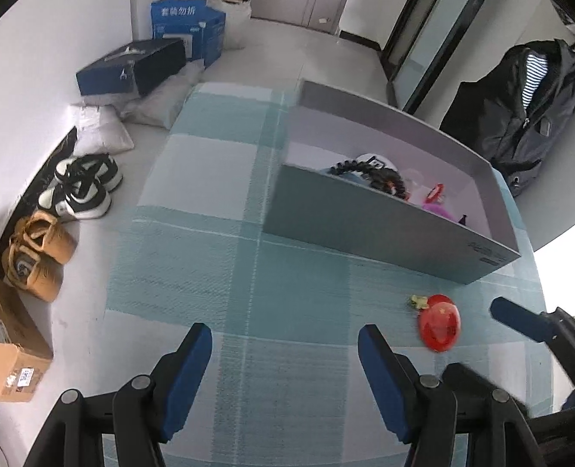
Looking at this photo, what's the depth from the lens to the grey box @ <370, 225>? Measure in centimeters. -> 14.4
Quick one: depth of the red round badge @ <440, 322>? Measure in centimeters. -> 15.8
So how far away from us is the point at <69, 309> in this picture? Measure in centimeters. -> 44.9
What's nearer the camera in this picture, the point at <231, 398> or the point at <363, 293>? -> point at <231, 398>
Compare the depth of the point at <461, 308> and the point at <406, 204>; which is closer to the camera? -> point at <406, 204>
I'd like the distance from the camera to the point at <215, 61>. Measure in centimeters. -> 110.8
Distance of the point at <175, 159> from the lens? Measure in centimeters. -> 18.3
